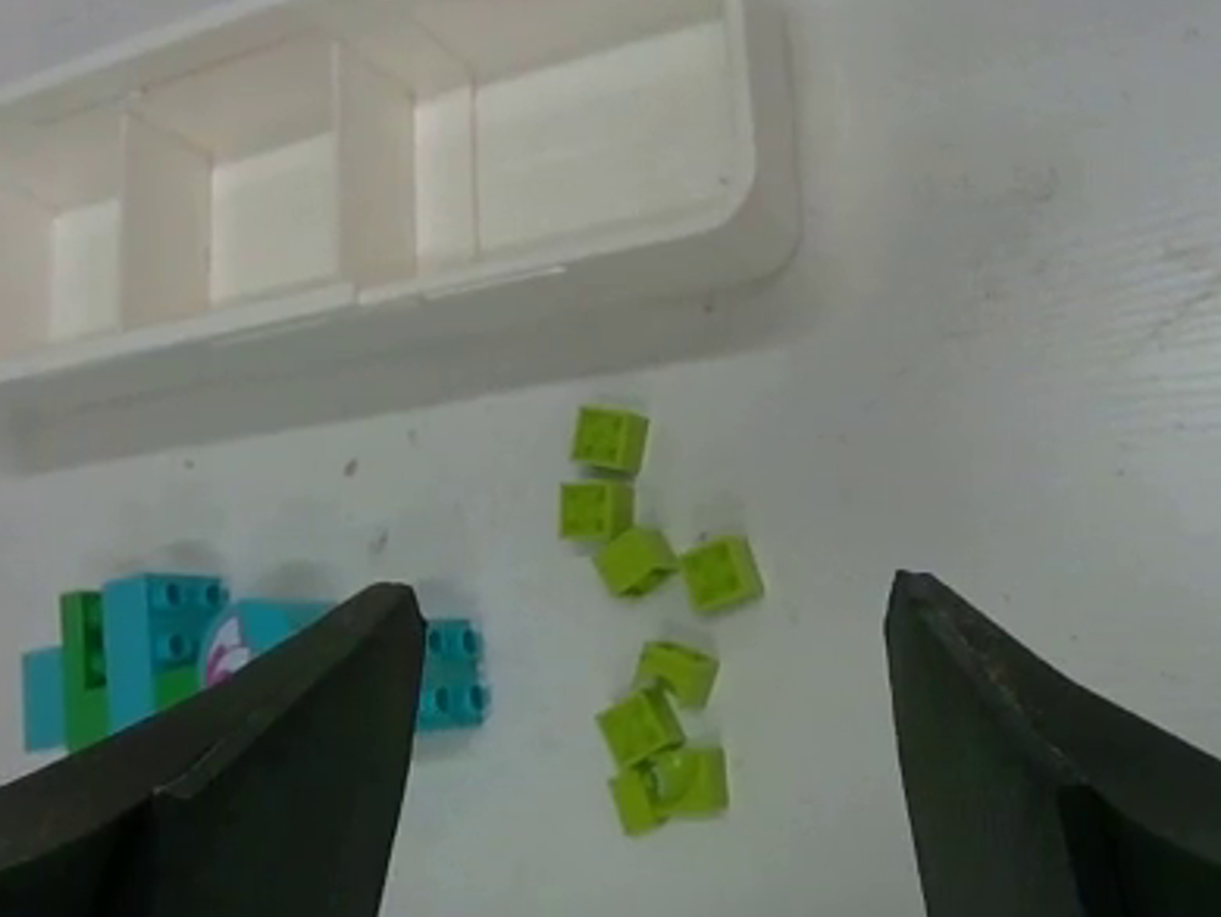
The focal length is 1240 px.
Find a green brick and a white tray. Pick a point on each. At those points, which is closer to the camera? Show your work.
Green brick: pixel (677, 668), depth ~ 32.2 cm
White tray: pixel (511, 120), depth ~ 37.9 cm
Compare the depths: 32.2 < 37.9
Closer to the camera: green brick
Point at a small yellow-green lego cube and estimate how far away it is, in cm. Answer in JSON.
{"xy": [608, 442], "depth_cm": 33.9}
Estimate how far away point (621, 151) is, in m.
0.362
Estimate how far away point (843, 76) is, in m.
0.337
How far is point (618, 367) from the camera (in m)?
0.354
